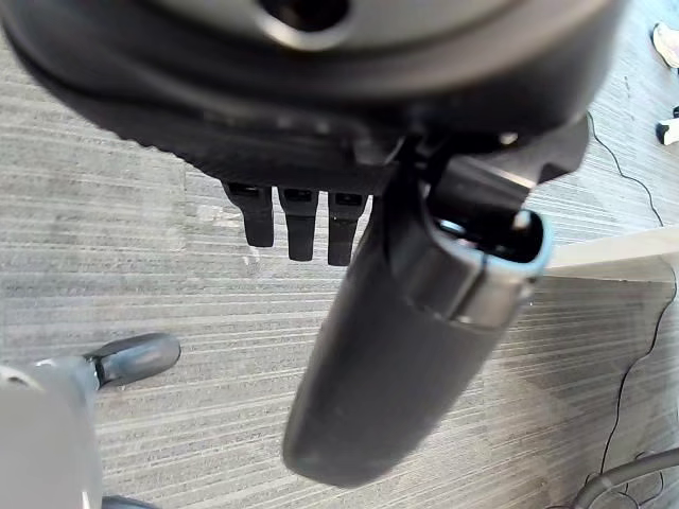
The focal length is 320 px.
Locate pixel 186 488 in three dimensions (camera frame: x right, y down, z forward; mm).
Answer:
(-297, 389, 568)

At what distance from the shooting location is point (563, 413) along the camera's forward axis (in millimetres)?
1054

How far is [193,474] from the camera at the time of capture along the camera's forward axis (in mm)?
576

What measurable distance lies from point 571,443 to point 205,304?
1.196 meters

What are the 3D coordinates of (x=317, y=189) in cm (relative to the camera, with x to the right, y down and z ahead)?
(-1.0, -2.1, 8.7)

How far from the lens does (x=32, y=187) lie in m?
0.528

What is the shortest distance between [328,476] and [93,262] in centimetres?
64.2

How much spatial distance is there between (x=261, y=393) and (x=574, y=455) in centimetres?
105.9

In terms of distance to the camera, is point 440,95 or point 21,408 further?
point 21,408

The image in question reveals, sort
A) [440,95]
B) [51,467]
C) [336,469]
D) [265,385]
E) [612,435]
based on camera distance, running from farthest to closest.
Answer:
[612,435]
[265,385]
[51,467]
[336,469]
[440,95]

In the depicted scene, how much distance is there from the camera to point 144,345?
54.1 cm

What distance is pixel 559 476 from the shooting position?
39.56 inches

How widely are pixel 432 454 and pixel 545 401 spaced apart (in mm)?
468

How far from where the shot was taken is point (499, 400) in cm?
92.9

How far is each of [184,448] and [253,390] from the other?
0.470ft

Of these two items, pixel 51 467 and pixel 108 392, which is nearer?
pixel 51 467

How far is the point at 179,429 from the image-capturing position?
0.575 meters

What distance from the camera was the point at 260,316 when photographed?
2.157 ft

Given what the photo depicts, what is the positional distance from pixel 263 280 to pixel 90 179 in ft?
1.131

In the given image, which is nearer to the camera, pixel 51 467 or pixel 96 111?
pixel 96 111

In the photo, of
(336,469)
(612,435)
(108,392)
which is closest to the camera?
(336,469)

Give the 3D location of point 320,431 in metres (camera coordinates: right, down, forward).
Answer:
(-0.008, 0.041, 0.080)

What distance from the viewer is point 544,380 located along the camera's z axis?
1.031 m
